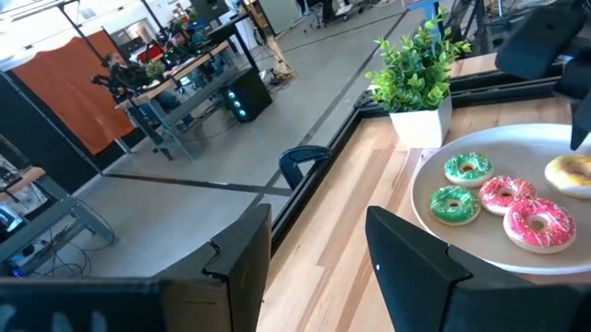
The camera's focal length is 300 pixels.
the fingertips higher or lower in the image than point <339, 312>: higher
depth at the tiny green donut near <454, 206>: 31.7 cm
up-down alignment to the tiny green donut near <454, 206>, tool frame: 9.0 cm down
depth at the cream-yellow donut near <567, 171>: 28.5 cm
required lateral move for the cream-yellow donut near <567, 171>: right
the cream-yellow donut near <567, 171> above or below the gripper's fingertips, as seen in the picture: above
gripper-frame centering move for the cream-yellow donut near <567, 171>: 24.9 cm right and 4.4 cm down
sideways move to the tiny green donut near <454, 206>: 15.7 cm right
